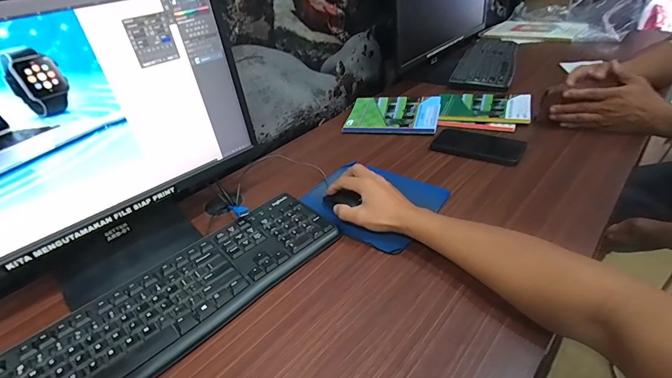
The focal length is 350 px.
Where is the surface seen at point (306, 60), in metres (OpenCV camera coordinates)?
(-0.068, -0.296, 0.816)

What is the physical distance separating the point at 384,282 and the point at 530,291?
16.5 cm

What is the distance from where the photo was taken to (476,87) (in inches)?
38.03

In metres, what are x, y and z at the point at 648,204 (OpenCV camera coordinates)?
(0.746, 0.036, 0.842)

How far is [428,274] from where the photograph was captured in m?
0.455

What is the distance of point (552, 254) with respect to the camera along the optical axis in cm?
37.5

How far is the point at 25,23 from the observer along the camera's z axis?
14.91 inches

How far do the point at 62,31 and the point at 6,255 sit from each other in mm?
276

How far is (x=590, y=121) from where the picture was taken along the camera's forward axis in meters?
0.706

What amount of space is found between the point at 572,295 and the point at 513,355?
0.276 ft

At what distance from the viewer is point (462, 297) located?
419mm

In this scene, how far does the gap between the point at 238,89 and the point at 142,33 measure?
0.151 m

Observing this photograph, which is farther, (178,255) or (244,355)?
(178,255)

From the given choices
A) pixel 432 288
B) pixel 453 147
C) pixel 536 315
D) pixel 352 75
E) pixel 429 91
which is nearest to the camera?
pixel 536 315

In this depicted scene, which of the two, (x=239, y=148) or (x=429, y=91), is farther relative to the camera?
(x=429, y=91)

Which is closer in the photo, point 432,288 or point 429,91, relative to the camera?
point 432,288

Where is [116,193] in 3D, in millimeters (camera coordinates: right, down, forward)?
(-306, 6, 492)

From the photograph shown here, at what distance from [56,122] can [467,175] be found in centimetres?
64.6

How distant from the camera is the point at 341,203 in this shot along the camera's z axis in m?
0.541

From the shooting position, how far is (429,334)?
0.383m

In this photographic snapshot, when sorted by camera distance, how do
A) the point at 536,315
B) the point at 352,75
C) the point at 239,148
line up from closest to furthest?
the point at 536,315, the point at 239,148, the point at 352,75

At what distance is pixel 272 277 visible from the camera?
1.505 feet

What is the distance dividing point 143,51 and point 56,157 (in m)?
0.171
